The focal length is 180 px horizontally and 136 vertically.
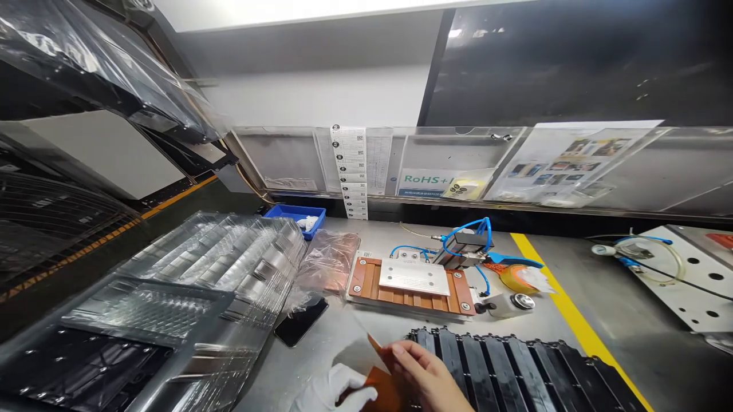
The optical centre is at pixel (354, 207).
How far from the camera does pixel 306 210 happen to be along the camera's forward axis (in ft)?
2.643

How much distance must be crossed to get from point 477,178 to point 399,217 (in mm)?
1254

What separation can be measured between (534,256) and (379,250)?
1.774 feet

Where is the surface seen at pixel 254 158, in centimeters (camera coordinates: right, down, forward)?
(-35.0, -22.6, 63.2)

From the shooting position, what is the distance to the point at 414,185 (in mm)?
593

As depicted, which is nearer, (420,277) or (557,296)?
(420,277)

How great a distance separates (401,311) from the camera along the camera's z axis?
1.652 feet

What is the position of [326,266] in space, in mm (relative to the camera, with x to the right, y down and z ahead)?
(-90, 253, 579)

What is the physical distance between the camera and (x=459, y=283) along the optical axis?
0.479 meters

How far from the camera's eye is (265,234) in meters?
0.560

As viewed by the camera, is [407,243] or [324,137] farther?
[407,243]

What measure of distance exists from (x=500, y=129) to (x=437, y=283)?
50.7 centimetres

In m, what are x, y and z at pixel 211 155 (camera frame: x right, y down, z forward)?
(-0.393, -0.189, 0.497)

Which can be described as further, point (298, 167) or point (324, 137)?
point (298, 167)

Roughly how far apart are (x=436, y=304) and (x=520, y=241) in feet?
1.691

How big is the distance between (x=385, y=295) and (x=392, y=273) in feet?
0.238

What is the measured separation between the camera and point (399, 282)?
0.461 m

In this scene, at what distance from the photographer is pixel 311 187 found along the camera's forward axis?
688 millimetres

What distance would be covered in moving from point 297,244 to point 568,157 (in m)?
0.781

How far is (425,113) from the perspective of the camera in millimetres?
437

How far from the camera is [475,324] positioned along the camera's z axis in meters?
0.482
